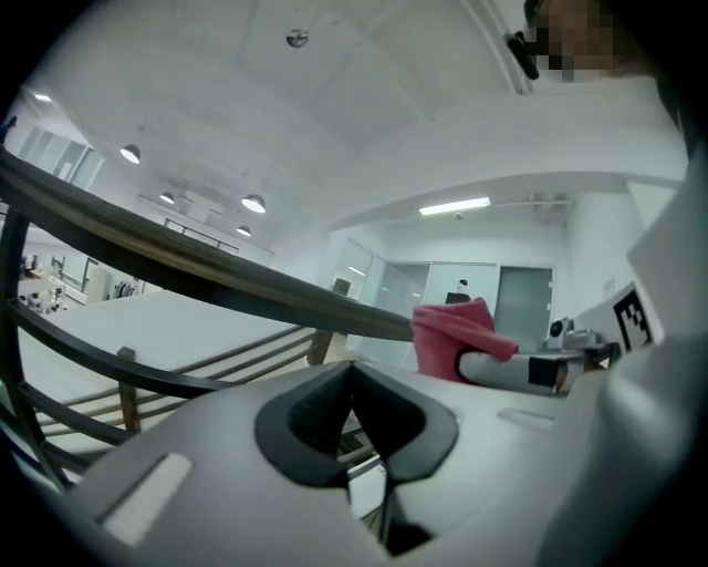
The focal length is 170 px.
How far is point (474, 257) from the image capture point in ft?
7.936

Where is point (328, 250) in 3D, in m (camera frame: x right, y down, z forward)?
(-0.415, -0.547, 2.885)

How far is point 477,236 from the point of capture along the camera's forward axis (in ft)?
8.026

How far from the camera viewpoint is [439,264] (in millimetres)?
2873

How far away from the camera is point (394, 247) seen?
380.9 cm

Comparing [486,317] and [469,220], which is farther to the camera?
[469,220]

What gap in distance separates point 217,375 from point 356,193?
8.597 ft

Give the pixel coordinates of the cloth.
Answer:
(457, 336)

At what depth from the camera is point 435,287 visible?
280.9 centimetres

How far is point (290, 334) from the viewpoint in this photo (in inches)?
62.98

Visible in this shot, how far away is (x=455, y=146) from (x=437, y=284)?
2181 mm

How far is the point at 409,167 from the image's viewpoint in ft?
4.916

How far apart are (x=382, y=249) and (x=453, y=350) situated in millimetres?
3763

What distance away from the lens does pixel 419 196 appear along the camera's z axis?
1322 millimetres

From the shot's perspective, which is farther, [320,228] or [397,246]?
[397,246]

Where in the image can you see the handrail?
(221, 281)

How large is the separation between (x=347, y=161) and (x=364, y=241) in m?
1.605

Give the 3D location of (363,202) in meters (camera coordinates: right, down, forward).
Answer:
(0.143, -0.980, 1.933)

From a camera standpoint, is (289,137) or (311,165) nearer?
(289,137)
